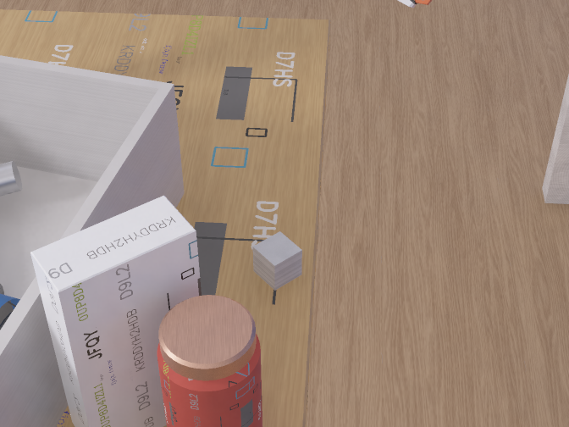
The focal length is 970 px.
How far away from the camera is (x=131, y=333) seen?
61.8 centimetres

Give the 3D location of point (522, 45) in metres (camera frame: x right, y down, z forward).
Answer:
(0.669, -0.473, 2.755)

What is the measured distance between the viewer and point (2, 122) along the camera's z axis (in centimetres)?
87.8

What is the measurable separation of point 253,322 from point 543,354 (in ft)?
4.769

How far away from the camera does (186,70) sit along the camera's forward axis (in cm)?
103.3

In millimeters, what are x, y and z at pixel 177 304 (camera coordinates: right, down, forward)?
(-66, 56, 601)

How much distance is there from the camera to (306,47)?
106.7 centimetres

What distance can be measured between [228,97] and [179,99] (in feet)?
0.165

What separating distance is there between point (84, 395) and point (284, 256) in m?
0.222

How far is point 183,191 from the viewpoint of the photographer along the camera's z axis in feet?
2.899

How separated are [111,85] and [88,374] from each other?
28.8 cm

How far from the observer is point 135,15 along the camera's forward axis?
111.7 centimetres

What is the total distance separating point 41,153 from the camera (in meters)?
0.891

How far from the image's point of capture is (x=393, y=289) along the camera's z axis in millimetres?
2059
